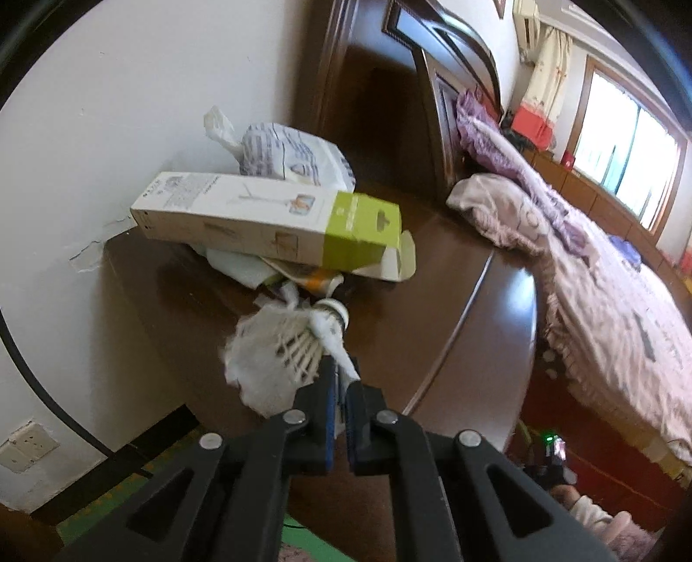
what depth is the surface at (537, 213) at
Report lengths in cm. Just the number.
39.6
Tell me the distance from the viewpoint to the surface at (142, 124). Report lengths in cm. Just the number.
18.7
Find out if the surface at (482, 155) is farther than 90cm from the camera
Nope
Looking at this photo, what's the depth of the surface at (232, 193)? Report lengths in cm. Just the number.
18.0
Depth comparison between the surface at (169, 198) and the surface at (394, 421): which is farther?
surface at (169, 198)
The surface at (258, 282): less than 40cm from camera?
Yep
